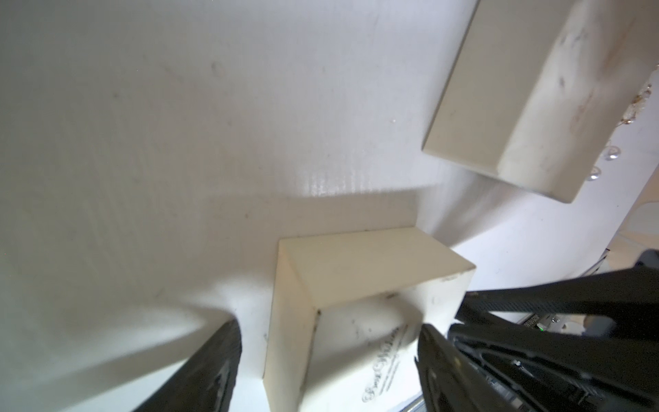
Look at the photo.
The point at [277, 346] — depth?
4 inches

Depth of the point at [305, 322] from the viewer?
3 inches

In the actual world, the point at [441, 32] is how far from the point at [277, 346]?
5 inches

